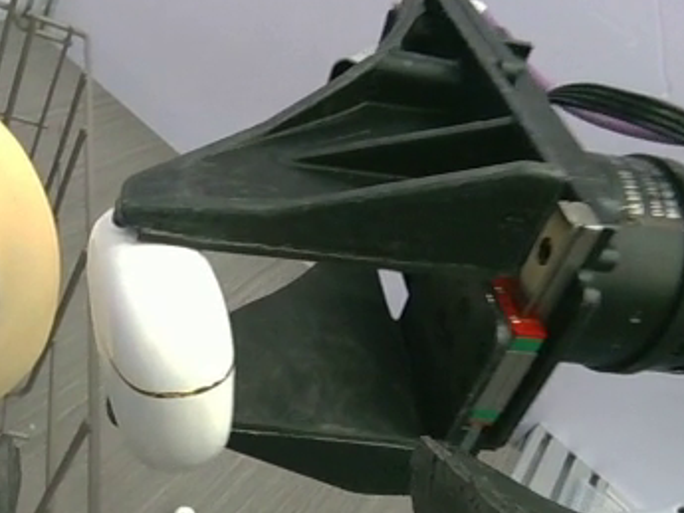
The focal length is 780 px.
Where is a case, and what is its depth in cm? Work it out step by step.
Location: (163, 343)
Endpoints: (149, 244), (184, 467)
Span in the image = sqrt((184 - 149)^2 + (467 - 244)^2) = 226 px
Real span ≈ 4.2 cm
Depth = focal length * real span / span in the image = 780 * 4.2 / 226 = 14.5 cm
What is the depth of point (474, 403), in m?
0.177
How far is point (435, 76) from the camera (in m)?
0.182
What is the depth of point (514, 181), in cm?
14.1
